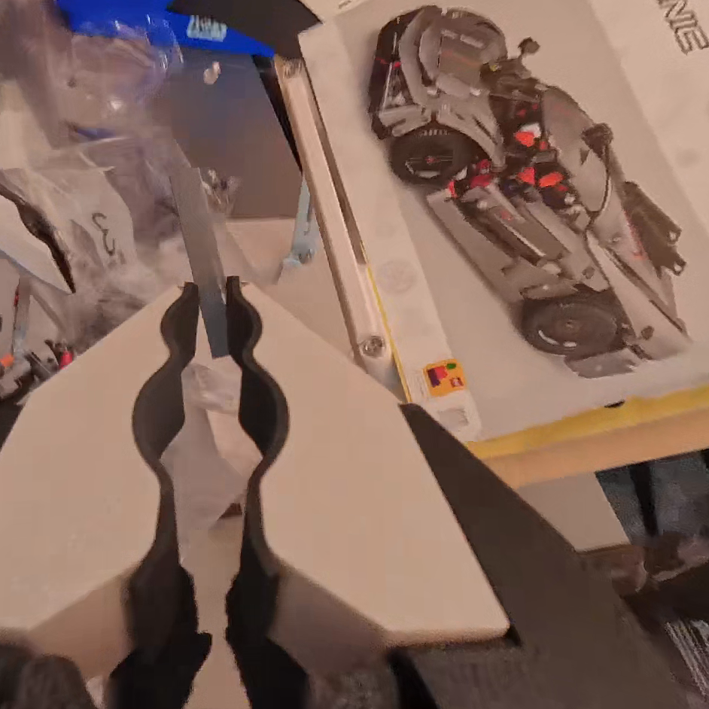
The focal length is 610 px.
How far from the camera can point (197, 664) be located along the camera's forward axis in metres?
0.362

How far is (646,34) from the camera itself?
0.320 metres

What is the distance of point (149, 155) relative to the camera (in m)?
0.217

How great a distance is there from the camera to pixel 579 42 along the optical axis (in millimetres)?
326

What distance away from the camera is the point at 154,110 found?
0.541 m

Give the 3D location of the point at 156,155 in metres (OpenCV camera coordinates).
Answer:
(-0.075, -0.075, 0.215)

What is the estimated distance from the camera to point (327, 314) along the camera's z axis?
1.756 ft

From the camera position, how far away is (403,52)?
35.1 centimetres

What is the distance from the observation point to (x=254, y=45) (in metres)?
0.633

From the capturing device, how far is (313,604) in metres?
0.069
